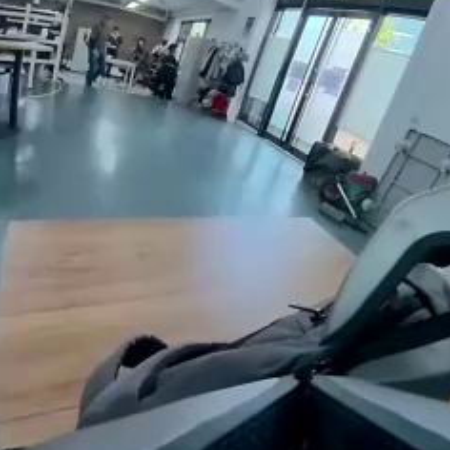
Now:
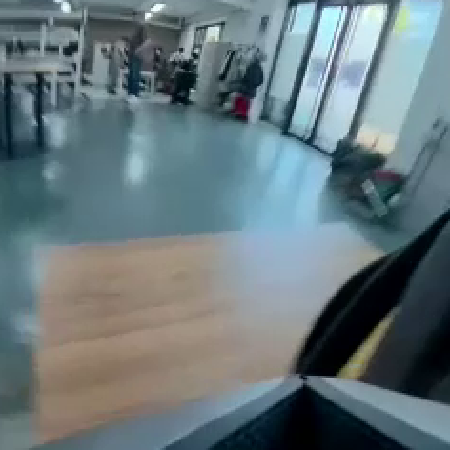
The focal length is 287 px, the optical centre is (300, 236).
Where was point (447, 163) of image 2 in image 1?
[419, 169]
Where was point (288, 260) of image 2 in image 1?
[256, 249]
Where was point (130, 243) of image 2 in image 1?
[99, 222]
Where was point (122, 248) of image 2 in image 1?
[91, 226]
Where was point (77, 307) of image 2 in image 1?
[41, 279]
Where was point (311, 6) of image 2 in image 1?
[298, 12]
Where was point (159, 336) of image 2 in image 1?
[121, 311]
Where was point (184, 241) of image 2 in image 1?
[153, 224]
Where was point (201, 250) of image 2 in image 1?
[169, 234]
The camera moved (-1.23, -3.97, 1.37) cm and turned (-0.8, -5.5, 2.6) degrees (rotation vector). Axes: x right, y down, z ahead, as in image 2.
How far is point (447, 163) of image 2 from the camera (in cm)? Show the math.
Same point in image 1: (419, 169)
Lens distortion: too large to triangulate
Depth ~ 272.2 cm
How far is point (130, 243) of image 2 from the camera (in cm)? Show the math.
Same point in image 1: (99, 222)
Lens distortion: too large to triangulate
Depth ~ 66.4 cm
